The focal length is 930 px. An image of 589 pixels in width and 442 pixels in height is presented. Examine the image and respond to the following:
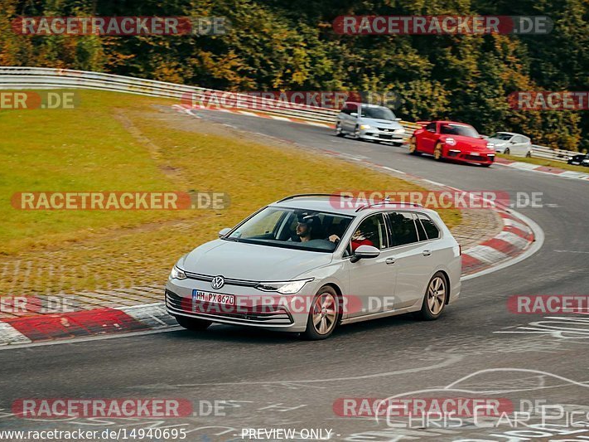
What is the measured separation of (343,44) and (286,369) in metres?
49.3

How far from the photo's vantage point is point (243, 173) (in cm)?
2427

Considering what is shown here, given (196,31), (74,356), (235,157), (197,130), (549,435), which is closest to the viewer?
(549,435)

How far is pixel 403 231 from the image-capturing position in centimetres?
1236

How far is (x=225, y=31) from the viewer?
175ft

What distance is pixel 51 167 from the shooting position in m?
22.3

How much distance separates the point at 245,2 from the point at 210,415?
162 ft

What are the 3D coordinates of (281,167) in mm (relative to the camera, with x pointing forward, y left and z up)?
(25873, 368, 1496)

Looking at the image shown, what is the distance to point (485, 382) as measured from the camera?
29.1 feet

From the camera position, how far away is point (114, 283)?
13759mm

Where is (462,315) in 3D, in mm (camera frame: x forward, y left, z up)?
(12809, -2309, -1297)

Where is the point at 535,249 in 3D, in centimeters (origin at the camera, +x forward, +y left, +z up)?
(1923, -497, -58)

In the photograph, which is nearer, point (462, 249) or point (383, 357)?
point (383, 357)

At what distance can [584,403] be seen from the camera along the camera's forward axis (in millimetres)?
8194

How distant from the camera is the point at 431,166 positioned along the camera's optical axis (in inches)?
1216

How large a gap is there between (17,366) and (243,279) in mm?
2573

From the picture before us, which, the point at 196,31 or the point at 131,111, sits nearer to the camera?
the point at 131,111

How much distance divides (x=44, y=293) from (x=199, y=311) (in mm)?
3405

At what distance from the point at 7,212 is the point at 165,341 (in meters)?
9.03

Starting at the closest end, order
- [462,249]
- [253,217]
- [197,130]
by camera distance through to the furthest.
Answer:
[253,217]
[462,249]
[197,130]

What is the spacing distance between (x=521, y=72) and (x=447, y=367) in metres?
52.9

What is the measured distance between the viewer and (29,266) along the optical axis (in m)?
14.8

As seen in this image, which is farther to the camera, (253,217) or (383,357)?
(253,217)
